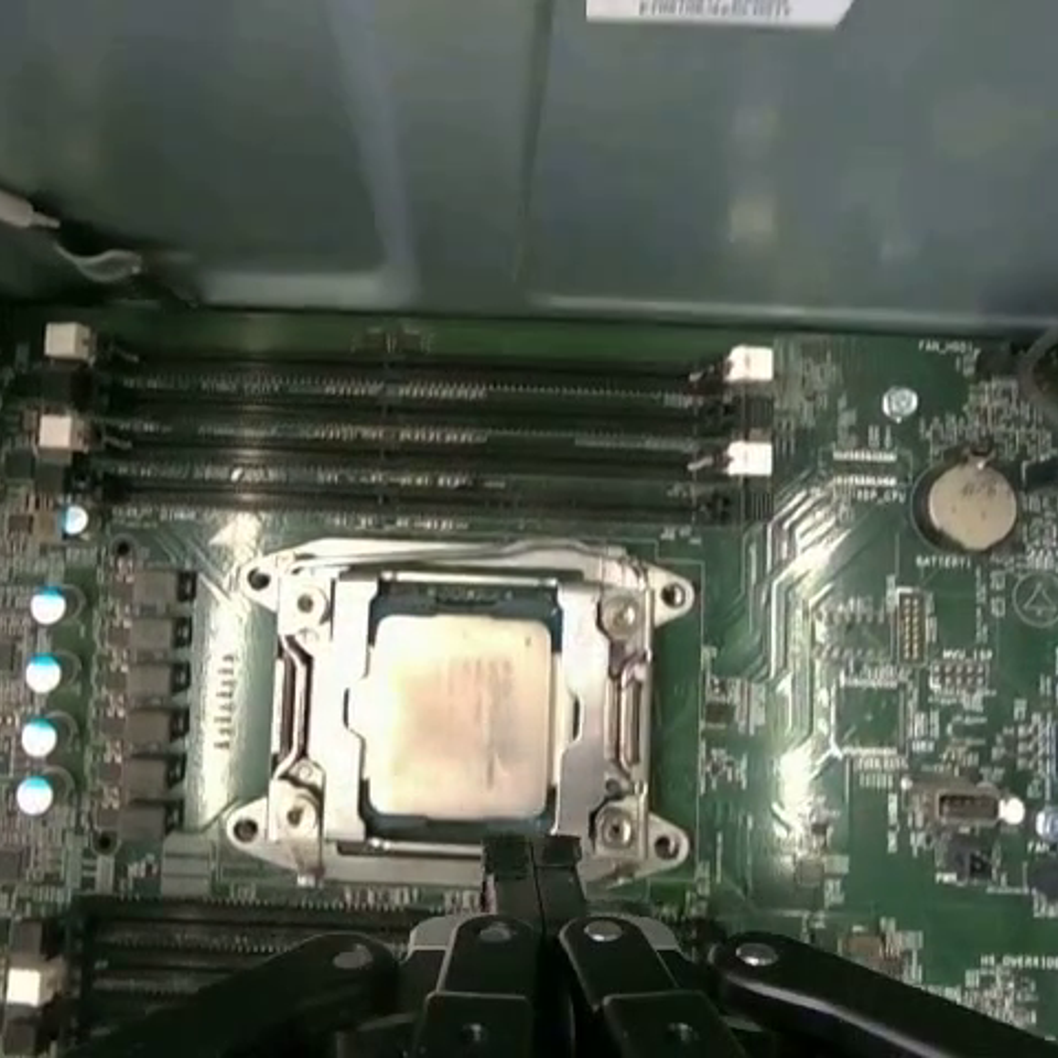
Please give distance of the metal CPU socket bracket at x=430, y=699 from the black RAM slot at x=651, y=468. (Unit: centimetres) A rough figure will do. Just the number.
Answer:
7
